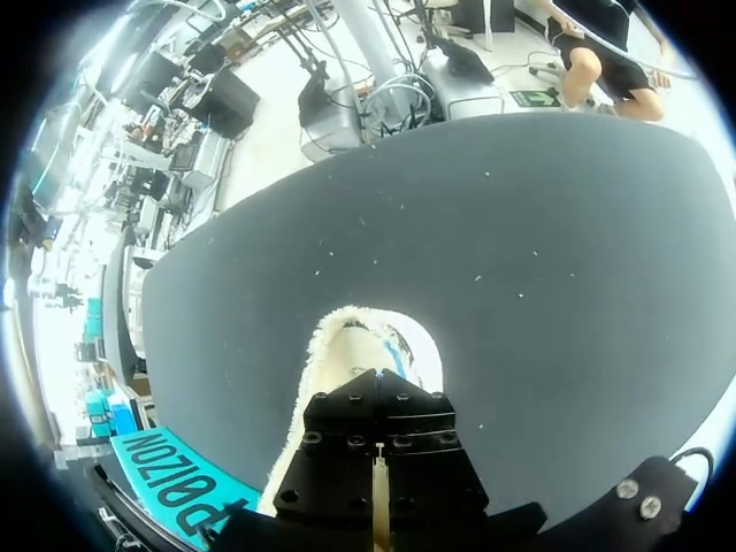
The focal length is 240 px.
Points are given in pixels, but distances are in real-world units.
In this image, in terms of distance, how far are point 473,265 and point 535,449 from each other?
0.15 metres

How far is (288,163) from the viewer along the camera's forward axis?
3.987 ft

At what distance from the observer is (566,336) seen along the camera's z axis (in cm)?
12.6

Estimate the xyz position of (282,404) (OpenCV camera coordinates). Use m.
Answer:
(-0.090, 0.107, 0.190)

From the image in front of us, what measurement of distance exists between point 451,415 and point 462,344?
0.08 meters

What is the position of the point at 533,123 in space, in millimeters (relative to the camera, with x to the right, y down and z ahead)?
(131, -140, 143)

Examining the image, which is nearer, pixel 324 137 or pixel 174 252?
pixel 174 252

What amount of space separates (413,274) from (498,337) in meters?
0.07

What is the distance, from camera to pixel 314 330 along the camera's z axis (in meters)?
0.18

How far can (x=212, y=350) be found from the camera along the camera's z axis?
230 millimetres

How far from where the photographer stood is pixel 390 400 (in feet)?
0.29

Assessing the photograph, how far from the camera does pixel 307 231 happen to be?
0.646ft

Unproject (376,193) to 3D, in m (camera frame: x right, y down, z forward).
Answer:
(-0.003, -0.072, 0.180)

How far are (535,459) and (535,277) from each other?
5.38 inches

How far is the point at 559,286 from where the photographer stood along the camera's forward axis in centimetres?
13.1

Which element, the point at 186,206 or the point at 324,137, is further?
the point at 186,206

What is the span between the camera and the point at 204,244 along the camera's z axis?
0.838 ft

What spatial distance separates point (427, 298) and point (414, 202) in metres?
0.07

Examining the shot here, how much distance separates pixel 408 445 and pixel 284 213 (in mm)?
211

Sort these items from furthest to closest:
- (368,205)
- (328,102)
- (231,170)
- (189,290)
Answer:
(231,170) → (328,102) → (189,290) → (368,205)

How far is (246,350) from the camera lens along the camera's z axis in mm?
209

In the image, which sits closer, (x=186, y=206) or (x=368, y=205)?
(x=368, y=205)

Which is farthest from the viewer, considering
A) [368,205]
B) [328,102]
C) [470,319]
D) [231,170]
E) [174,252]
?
[231,170]
